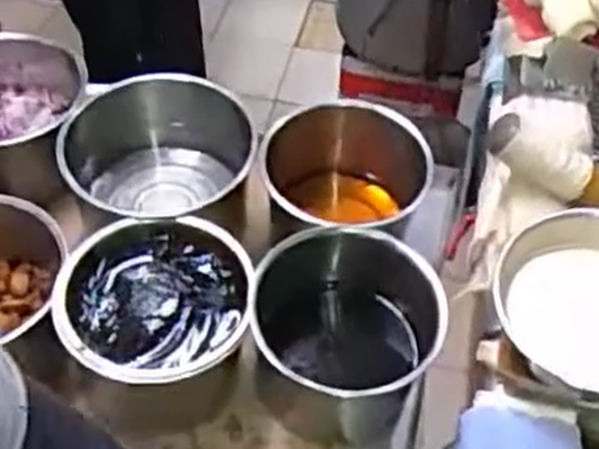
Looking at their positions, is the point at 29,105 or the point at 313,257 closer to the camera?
the point at 313,257

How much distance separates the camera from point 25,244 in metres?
0.92

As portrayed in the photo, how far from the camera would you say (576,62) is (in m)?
1.04

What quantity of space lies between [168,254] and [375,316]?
200mm

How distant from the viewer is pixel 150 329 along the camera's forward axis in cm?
76.2

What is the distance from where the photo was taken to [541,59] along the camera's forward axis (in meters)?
1.03

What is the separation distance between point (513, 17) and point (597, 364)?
0.49 m

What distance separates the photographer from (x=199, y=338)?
763 millimetres

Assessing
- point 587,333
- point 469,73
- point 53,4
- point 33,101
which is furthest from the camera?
point 53,4

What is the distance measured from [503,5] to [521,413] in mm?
556

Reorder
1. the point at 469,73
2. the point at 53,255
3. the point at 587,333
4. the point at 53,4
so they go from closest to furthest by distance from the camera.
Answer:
the point at 587,333 < the point at 53,255 < the point at 469,73 < the point at 53,4

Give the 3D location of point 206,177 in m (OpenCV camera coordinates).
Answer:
(-0.095, -0.048, 0.958)

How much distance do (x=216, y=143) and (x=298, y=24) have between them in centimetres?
153.0

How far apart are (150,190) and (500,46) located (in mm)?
441

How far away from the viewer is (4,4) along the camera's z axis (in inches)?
79.57

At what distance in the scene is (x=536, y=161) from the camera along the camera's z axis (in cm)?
83.1

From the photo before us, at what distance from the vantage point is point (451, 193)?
977 mm

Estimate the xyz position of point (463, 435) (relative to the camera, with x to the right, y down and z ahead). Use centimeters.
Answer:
(13.2, 17.0, 75.7)

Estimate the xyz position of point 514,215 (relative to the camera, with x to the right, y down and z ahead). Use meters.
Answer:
(0.208, -0.009, 0.899)

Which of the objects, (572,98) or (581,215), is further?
(572,98)

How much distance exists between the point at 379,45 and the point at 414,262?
0.98 m

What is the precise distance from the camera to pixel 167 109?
3.154 ft

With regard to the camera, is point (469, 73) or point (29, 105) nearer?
point (29, 105)
